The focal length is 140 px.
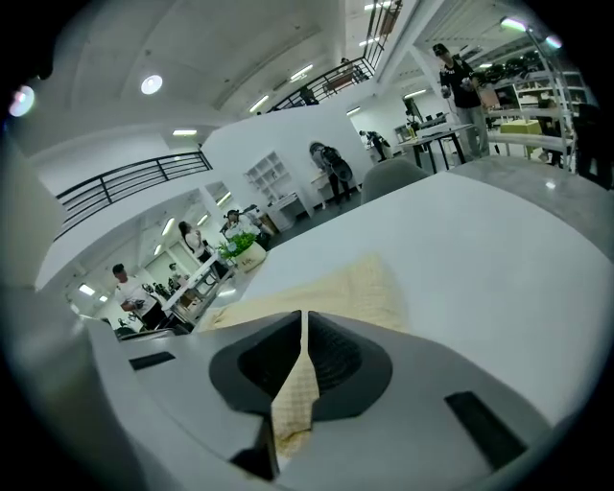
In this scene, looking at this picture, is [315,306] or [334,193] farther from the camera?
[334,193]

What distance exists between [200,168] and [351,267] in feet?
17.516

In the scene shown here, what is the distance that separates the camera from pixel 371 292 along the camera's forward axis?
19.3 centimetres

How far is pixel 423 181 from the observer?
0.369 metres

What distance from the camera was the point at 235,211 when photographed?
9.033ft

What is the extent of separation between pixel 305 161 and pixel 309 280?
3668 mm

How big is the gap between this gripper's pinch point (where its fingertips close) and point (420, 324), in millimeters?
140

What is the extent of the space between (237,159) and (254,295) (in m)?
4.407

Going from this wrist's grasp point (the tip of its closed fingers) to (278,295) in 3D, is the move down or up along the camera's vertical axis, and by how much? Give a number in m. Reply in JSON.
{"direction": "down", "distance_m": 0.061}

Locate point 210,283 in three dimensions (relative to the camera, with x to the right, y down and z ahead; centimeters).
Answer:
(-240.1, 101.8, 315.3)

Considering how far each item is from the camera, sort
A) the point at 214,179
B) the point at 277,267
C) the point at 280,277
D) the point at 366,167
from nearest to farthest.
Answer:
1. the point at 280,277
2. the point at 277,267
3. the point at 366,167
4. the point at 214,179

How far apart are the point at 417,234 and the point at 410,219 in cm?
6.2

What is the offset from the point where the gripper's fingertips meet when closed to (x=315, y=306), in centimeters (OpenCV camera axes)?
(2.0, 5.1, 11.8)

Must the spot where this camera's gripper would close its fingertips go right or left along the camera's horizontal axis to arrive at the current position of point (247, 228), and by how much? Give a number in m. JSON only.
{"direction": "left", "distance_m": 0.215}

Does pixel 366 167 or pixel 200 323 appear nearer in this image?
pixel 200 323

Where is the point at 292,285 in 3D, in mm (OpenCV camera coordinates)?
(-34, 99, 325)

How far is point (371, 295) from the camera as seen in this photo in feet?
0.618

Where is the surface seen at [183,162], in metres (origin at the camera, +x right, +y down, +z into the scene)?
(-3.616, -2.353, 3.155)

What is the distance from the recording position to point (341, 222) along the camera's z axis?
458 millimetres

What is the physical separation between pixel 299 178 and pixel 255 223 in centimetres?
163.9

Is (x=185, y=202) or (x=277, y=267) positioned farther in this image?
(x=185, y=202)

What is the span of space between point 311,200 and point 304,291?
370.6 cm

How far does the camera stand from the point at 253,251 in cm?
55.0

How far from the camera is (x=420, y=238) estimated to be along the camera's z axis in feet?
0.726

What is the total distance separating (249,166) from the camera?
3563 millimetres

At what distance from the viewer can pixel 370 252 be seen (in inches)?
10.65

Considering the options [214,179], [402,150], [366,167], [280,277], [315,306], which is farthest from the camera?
[402,150]
